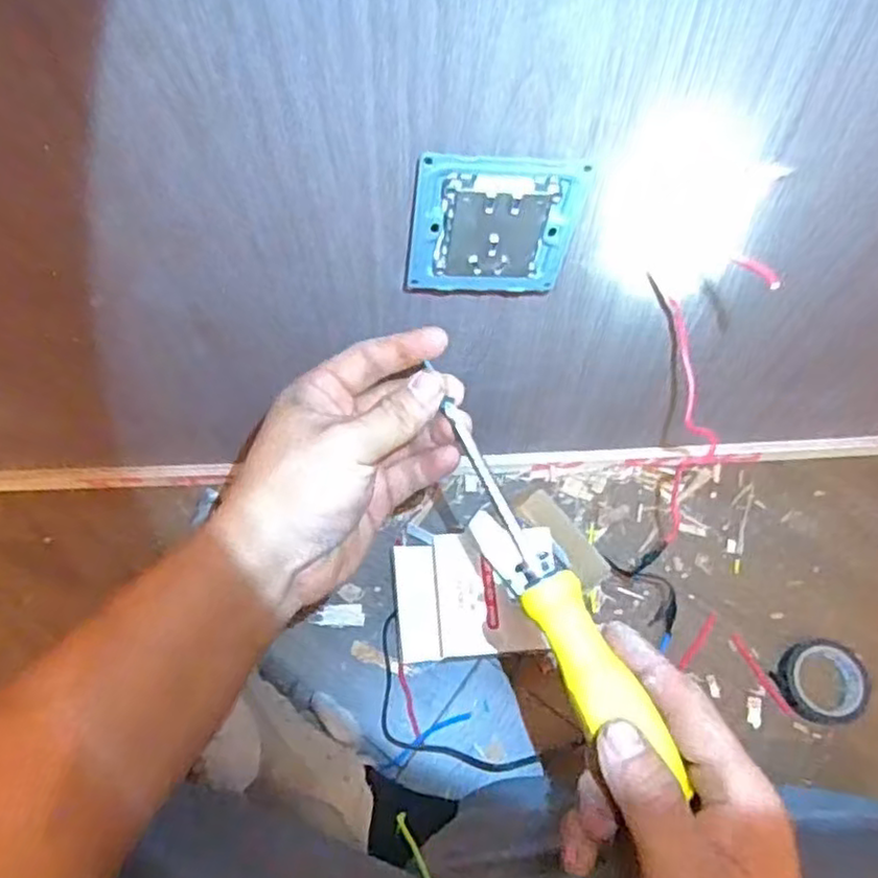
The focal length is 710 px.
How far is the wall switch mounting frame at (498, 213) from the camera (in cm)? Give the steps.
Endpoints: (411, 217), (581, 217)
Physical size ≈ 8.7 cm
Size in pixels = 581 - 411 = 170 px
Distance = focal length * physical size / size in pixels = 710 * 8.7 / 170 = 36.3 cm
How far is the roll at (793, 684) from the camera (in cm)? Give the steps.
Endpoints: (771, 677), (869, 677)
Physical size ≈ 7.9 cm
Size in pixels = 869 - 771 = 98 px
Distance = focal length * physical size / size in pixels = 710 * 7.9 / 98 = 57.2 cm
